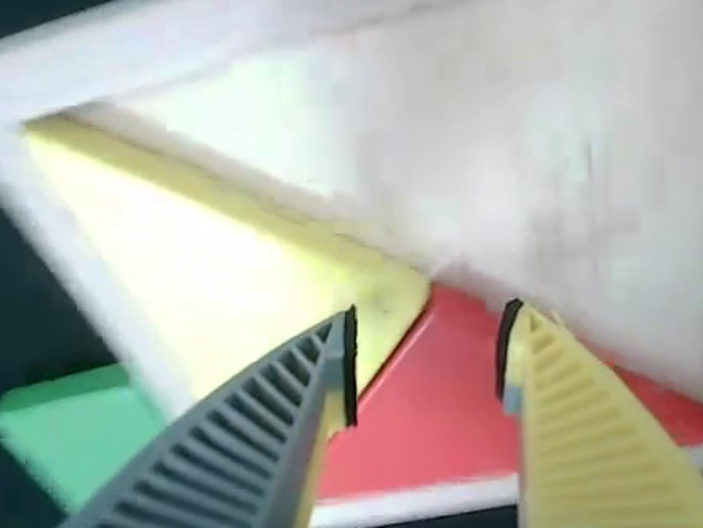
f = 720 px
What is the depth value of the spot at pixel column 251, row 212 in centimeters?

Depth: 12.7 cm.

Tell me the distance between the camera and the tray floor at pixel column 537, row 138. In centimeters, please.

Its depth is about 11.1 cm.

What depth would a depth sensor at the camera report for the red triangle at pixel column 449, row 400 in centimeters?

Approximately 15.0 cm.

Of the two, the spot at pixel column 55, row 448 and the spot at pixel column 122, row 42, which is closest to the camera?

Pretty sure it's the spot at pixel column 122, row 42.

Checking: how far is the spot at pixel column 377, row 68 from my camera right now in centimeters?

I'd say 10.8 cm.

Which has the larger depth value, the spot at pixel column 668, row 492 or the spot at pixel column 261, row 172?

The spot at pixel column 261, row 172 is farther.

